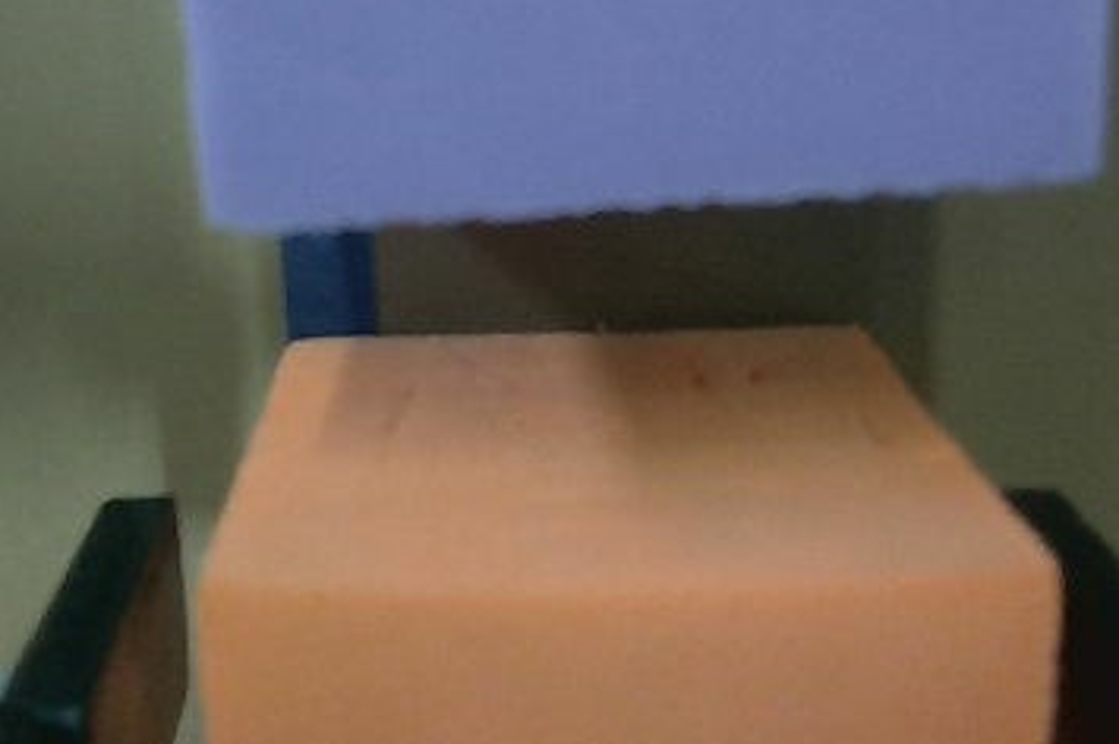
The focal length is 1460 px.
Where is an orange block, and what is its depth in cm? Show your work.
Position in the image: (650, 635)
Endpoints: (200, 636), (1054, 636)
Size in the image = 1054 - 200 = 854 px
Real size ≈ 6.3 cm
Depth = focal length · real size / size in the image = 1460 · 6.3 / 854 = 10.8 cm
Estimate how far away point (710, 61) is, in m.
0.09
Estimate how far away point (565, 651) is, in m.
0.11
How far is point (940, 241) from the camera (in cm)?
16.3
